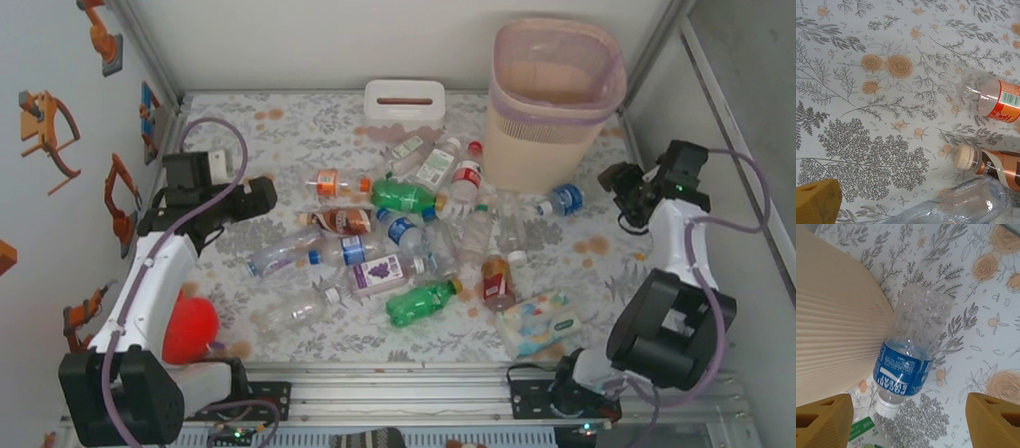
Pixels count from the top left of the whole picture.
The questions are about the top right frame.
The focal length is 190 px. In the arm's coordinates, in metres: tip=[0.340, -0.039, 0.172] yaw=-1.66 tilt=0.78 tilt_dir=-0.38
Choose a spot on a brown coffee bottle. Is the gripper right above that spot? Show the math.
Brown coffee bottle: at (1017, 169)
Going straight down, the gripper lands at: (897, 179)
Gap right in the image ≈ 0.147 m
Gap up in the image ≈ 0.010 m
Image right, in the arm's axes = (cos(yaw), sin(yaw)) = (cos(-1.66), sin(-1.66)) = (-0.089, -0.996)
Image up, in the arm's axes = (-sin(yaw), cos(yaw)) = (0.996, -0.089)
Move = gap right * image right + gap up * image up = 0.147 * (-0.089, -0.996) + 0.010 * (0.996, -0.089) = (-0.003, -0.147) m
New position = tip + move = (0.340, -0.039) + (-0.003, -0.147) = (0.337, -0.186) m
Distance to move = sqrt((-0.003)^2 + (-0.147)^2) = 0.147 m
Lined up (within 0.02 m)? 0.147 >= 0.02, so no
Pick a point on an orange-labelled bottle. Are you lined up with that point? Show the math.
Orange-labelled bottle: at (993, 99)
Going straight down, the gripper lands at: (897, 179)
Gap right in the image ≈ 0.119 m
Gap up in the image ≈ 0.101 m
Image right, in the arm's axes = (cos(yaw), sin(yaw)) = (cos(-1.66), sin(-1.66)) = (-0.089, -0.996)
Image up, in the arm's axes = (-sin(yaw), cos(yaw)) = (0.996, -0.089)
Move = gap right * image right + gap up * image up = 0.119 * (-0.089, -0.996) + 0.101 * (0.996, -0.089) = (0.090, -0.128) m
New position = tip + move = (0.340, -0.039) + (0.090, -0.128) = (0.430, -0.167) m
Distance to move = sqrt(0.090^2 + (-0.128)^2) = 0.156 m
Lined up (within 0.02 m)? 0.156 >= 0.02, so no
